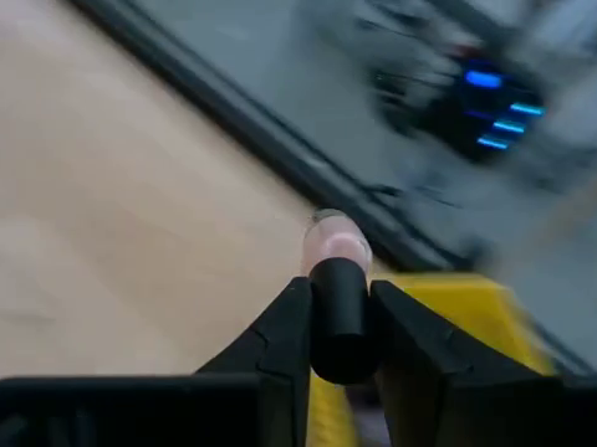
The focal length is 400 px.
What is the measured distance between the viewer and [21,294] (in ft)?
0.69

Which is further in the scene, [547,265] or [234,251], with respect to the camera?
[547,265]

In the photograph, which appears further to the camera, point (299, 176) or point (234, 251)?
point (299, 176)

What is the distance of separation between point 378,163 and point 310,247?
149.8 centimetres

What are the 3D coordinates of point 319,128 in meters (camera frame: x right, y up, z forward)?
(0.078, 0.365, 1.546)

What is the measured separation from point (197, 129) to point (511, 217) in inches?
64.41

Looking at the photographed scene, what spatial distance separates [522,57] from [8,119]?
1845 millimetres

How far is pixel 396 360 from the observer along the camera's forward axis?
7.7cm

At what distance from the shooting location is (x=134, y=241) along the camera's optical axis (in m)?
0.25

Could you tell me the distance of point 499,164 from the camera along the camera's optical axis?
5.656 feet

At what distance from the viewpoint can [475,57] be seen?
162.3cm

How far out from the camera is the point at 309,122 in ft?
5.05

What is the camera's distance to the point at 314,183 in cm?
33.8

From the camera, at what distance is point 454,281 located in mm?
260

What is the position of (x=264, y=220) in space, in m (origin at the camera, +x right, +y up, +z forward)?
(-0.026, 0.002, 0.303)

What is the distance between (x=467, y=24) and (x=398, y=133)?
510 mm

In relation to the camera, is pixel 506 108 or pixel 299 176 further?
pixel 506 108

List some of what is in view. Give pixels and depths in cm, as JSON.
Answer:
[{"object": "pale pink nail polish bottle", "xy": [335, 248], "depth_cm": 11.5}]
